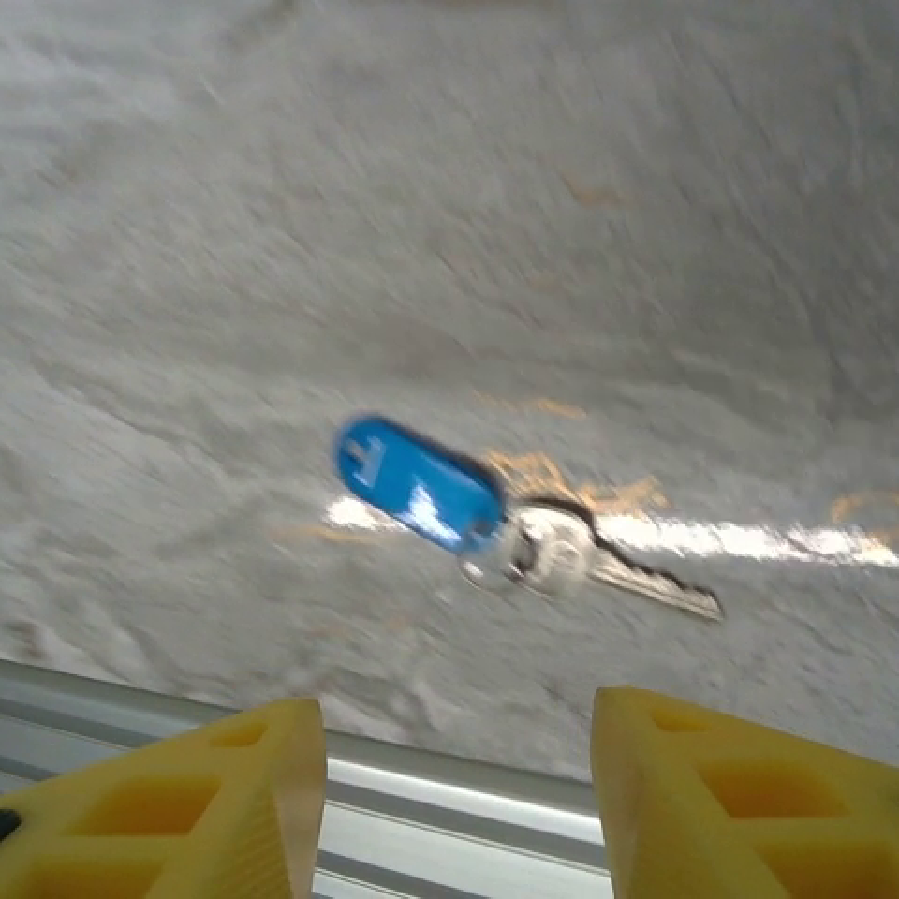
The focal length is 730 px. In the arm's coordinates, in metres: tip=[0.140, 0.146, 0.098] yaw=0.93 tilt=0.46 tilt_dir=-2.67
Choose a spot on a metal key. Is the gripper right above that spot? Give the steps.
Metal key: at (547, 551)
Going straight down, the gripper lands at: (608, 514)
Gap right in the image ≈ -0.014 m
Gap up in the image ≈ -0.011 m
Image right, in the arm's axes = (cos(yaw), sin(yaw)) = (cos(0.93), sin(0.93)) = (0.598, 0.802)
Image up, in the arm's axes = (-sin(yaw), cos(yaw)) = (-0.802, 0.598)
Move = gap right × image right + gap up × image up = -0.014 × (0.598, 0.802) + (-0.011) × (-0.802, 0.598) = (0.000, -0.018) m
Target = tip + move = (0.140, 0.146) + (0.000, -0.018) = (0.140, 0.128) m
Distance to move = √(0.000² + (-0.018)²) = 0.018 m
Lined up (within 0.02 m)? 0.018 < 0.02, so yes
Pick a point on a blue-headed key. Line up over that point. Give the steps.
Blue-headed key: at (401, 472)
Going straight down, the gripper lands at: (608, 514)
Gap right in the image ≈ -0.053 m
Gap up in the image ≈ 0.007 m
Image right, in the arm's axes = (cos(yaw), sin(yaw)) = (cos(0.93), sin(0.93)) = (0.598, 0.802)
Image up, in the arm's axes = (-sin(yaw), cos(yaw)) = (-0.802, 0.598)
Move = gap right × image right + gap up × image up = -0.053 × (0.598, 0.802) + 0.007 × (-0.802, 0.598) = (-0.037, -0.038) m
Target = tip + move = (0.140, 0.146) + (-0.037, -0.038) = (0.103, 0.108) m
Distance to move = √((-0.037)² + (-0.038)²) = 0.053 m
Lined up already (within 0.02 m)? 0.053 ≥ 0.02, so no
